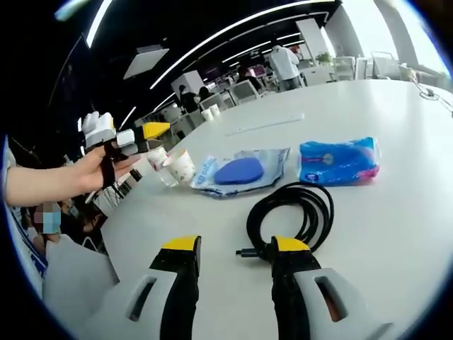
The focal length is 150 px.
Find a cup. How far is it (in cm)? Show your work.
Pixel: (180, 166)
Endpoints: (173, 176), (191, 158)
Span in the image = sqrt((191 - 173)^2 + (176 - 158)^2) = 25 px
Physical span: about 6.0 cm
Depth = focal length * physical span / span in the image = 150 * 6.0 / 25 = 36.0 cm
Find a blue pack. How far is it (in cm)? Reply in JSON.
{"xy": [347, 163], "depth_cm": 18.4}
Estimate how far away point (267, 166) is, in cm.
27.8
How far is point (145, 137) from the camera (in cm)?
21.7
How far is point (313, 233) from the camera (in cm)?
13.9
